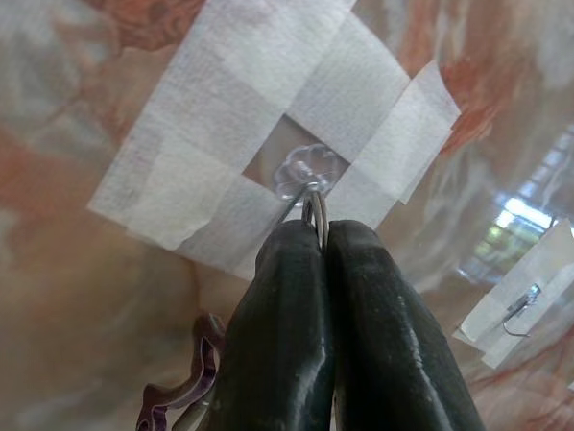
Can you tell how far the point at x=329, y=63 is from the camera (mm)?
It's 111 millimeters away.

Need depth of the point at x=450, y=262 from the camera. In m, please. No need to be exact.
The point at x=450, y=262 sits about 0.19 meters away.

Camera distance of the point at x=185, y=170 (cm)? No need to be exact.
That's 11 centimeters.

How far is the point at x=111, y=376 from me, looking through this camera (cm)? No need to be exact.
Depth: 14 centimeters.

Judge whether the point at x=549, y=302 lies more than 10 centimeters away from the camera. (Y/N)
Y

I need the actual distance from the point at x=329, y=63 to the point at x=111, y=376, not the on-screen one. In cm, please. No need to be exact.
13 centimeters or so.

